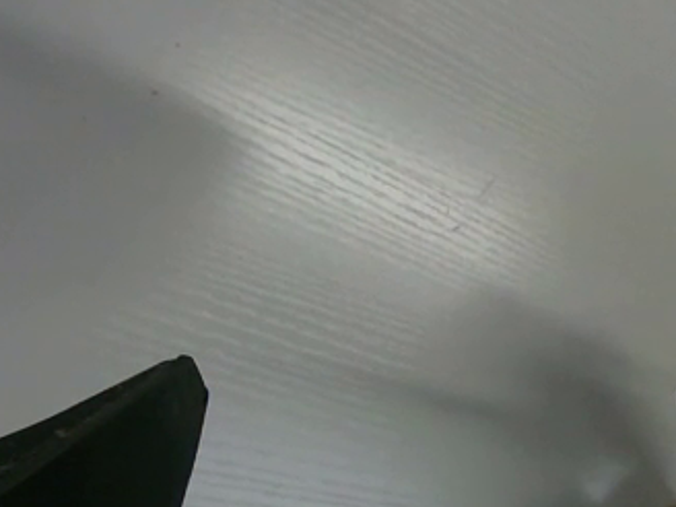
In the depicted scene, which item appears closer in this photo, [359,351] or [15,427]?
[15,427]

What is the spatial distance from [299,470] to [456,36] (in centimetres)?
16.9

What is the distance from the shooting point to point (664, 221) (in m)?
0.34

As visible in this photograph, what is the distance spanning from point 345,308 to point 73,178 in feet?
0.33

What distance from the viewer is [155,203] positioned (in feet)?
0.87

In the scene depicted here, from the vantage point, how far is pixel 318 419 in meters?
0.30

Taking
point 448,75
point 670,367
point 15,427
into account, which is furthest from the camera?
point 670,367

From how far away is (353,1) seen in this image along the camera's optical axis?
27.0cm

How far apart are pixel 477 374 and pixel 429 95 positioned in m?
0.11

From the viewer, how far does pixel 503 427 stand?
1.105 feet

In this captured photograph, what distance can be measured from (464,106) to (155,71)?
0.11 m

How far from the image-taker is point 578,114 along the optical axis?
311 millimetres

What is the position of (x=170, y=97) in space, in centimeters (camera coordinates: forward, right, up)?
(25.8, -5.0, 4.7)

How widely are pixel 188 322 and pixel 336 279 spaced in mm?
53

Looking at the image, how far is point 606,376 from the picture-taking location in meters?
0.35

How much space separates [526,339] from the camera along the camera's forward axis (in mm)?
329

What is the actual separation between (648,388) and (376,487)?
0.14 m

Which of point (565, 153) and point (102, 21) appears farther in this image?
point (565, 153)

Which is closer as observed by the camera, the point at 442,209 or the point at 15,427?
the point at 15,427

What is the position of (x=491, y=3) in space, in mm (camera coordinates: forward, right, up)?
(286, 55, 90)

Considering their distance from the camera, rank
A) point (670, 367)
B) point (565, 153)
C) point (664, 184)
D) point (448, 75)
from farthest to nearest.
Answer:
point (670, 367), point (664, 184), point (565, 153), point (448, 75)

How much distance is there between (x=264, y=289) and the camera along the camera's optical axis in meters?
0.28

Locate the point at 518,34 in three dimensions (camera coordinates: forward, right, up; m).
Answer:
(0.293, 0.067, 0.081)
